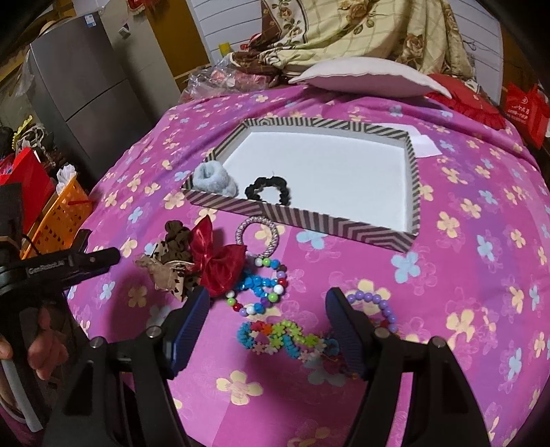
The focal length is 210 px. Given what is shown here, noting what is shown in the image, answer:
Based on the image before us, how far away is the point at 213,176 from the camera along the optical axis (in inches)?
11.02

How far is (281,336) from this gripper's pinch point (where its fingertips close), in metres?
0.076

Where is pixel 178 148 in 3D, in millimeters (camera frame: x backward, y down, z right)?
(-505, -238, -238)

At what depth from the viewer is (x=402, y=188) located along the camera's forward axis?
25.0cm

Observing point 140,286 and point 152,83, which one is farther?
point 152,83

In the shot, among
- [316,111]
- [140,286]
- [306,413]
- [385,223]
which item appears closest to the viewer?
[306,413]

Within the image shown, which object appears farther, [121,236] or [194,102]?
[194,102]

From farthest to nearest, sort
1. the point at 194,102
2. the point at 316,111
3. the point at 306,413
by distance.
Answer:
the point at 194,102, the point at 316,111, the point at 306,413

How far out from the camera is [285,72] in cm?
70.6

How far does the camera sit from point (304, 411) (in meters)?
0.138

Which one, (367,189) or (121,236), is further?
(121,236)

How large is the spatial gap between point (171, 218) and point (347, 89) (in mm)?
529

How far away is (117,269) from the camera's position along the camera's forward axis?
29.6 cm

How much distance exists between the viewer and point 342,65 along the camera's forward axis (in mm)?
377

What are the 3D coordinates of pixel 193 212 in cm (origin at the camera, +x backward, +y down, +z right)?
(-32.5, -3.6, -11.6)

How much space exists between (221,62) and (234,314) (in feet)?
3.667

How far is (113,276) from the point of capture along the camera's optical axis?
0.289m

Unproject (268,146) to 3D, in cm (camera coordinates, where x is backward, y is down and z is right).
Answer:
(-38.1, -17.1, 0.6)

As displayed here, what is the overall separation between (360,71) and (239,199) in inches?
17.70

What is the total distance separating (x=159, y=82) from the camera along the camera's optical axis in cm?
116.9

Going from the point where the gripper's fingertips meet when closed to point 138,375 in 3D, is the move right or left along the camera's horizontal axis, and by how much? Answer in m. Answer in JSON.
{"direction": "left", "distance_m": 0.043}

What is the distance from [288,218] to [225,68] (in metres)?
0.959

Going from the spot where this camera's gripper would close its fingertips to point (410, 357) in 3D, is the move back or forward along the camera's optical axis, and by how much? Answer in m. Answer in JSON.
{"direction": "back", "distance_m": 0.071}

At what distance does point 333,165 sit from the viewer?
1.009ft

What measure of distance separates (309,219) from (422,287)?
0.150 metres

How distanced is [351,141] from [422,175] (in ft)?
0.467

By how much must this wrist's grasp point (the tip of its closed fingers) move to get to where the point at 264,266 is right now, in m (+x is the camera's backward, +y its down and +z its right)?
(-0.108, -0.001, -0.003)
